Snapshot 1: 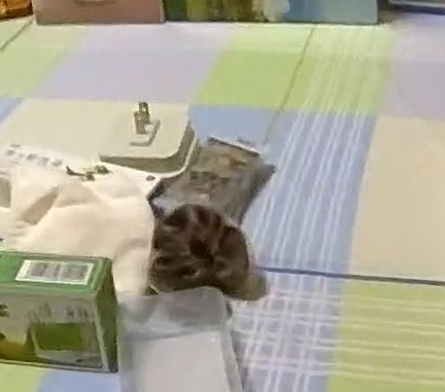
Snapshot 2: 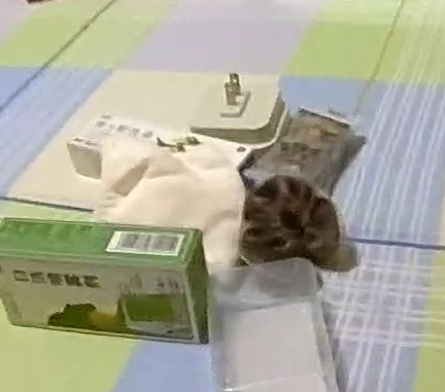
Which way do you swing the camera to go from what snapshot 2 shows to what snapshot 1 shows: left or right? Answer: right
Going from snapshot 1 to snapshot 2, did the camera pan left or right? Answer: left
